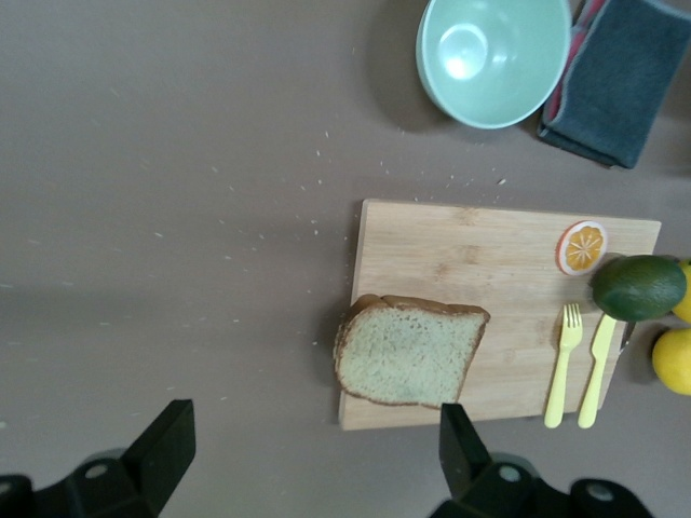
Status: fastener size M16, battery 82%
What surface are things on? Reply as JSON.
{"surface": "plain grey tabletop"}
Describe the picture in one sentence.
A gripper's black jaws are at the bottom of a view of a grey surface scattered with crumbs, with bread, a citrus slice, a dark green fruit and yellow cutlery on or by a wooden board, and pale green bowls, a dark folded cloth and yellow fruit nearby.
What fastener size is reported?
It's M16.
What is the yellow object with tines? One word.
Fork
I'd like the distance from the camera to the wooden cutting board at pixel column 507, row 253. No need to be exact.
0.41m
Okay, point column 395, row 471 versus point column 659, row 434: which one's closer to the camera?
point column 395, row 471
